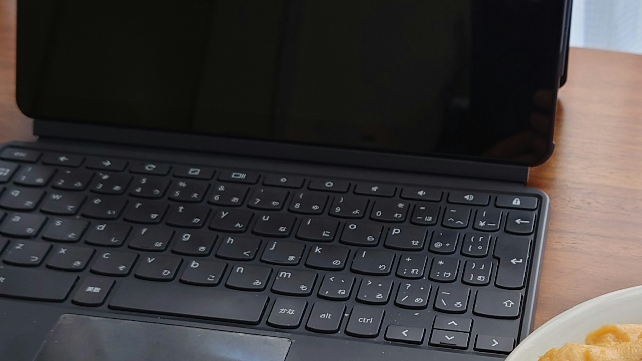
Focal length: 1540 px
depth of the detachable keyboard at x=237, y=264
I need it in cm. 63.3 cm
The keyboard key at x=188, y=301 is how far from the camera? I need it in cm. 61.5 cm
Depth to the point at x=516, y=133, please. I need it in cm. 68.0 cm
